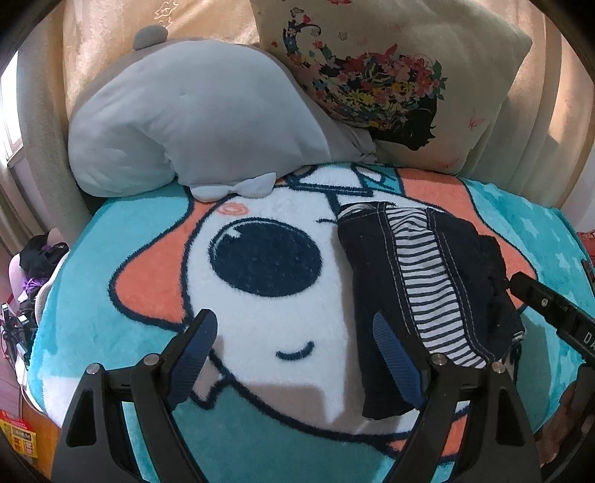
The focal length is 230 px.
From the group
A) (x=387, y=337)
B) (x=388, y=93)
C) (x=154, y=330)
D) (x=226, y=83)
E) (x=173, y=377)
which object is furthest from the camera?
(x=388, y=93)

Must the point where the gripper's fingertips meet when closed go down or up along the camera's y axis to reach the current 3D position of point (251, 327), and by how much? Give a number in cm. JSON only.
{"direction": "down", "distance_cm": 2.2}

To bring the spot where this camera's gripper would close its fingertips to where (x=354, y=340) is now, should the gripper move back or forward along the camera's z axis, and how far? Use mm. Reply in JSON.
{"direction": "forward", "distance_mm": 20}

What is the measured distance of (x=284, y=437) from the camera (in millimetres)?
107

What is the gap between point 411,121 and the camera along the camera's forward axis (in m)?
0.225

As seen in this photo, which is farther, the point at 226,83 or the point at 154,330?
the point at 226,83

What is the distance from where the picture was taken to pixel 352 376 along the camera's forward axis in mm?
134

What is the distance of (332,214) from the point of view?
238 millimetres

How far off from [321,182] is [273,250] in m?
0.120

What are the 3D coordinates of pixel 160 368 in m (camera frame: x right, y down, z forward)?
(-0.049, 0.043, 0.064)

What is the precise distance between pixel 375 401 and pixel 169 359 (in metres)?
0.111

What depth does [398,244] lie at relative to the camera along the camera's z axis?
0.154 meters

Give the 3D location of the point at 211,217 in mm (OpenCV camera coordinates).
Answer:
(-91, -34, 235)

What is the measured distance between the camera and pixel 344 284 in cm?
18.3

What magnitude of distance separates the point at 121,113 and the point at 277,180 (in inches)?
8.45

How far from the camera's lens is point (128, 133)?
17.9cm

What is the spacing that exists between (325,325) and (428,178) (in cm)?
28.0

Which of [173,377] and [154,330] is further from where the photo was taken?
[154,330]

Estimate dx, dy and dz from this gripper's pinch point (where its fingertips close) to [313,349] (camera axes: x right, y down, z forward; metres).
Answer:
(0.013, 0.034, 0.016)

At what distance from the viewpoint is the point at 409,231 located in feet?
0.514

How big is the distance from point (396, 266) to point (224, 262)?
0.141 m

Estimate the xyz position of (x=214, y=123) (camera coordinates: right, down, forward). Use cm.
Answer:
(-8.1, -12.5, 19.3)

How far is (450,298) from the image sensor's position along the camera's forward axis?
0.401 feet

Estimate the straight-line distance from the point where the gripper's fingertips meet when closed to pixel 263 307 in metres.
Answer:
0.045

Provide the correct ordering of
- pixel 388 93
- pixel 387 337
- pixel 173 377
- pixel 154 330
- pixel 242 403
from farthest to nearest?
1. pixel 388 93
2. pixel 154 330
3. pixel 242 403
4. pixel 387 337
5. pixel 173 377

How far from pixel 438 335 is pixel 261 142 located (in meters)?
0.235

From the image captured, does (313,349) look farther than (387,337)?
Yes
